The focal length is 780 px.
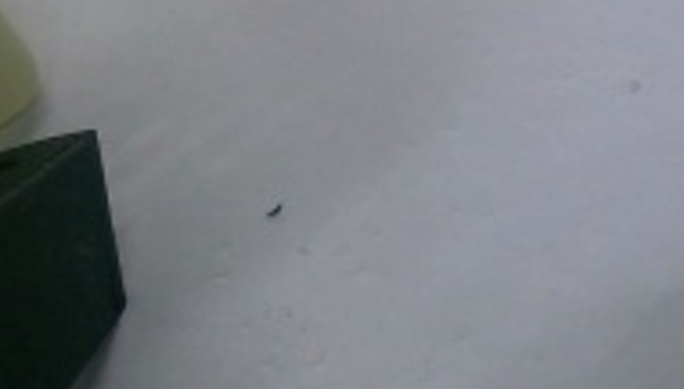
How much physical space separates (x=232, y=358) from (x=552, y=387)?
0.122 feet

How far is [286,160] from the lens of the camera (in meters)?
0.102

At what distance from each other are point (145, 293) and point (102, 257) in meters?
0.013

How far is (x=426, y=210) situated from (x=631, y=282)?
0.088 feet

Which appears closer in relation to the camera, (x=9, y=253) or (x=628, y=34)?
(x=9, y=253)

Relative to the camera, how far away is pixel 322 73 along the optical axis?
0.107m

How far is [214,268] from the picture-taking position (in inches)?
3.84

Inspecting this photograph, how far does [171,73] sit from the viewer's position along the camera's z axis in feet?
0.358

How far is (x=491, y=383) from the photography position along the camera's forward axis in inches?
3.48

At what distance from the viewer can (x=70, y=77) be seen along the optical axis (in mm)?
110

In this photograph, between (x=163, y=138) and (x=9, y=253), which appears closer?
(x=9, y=253)

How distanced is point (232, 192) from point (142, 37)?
27 mm

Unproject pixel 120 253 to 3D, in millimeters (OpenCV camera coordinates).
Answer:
(-26, 7, 100)

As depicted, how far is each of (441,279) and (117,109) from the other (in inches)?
1.91

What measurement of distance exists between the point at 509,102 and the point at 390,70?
1.7cm

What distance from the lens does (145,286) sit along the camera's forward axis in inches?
3.84

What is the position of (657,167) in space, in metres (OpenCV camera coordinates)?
(0.041, -0.003, 0.097)

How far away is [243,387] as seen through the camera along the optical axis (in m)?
0.091

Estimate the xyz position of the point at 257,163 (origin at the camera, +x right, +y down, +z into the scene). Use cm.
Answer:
(-1.0, -0.4, 10.2)

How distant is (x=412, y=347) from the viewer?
0.298 ft
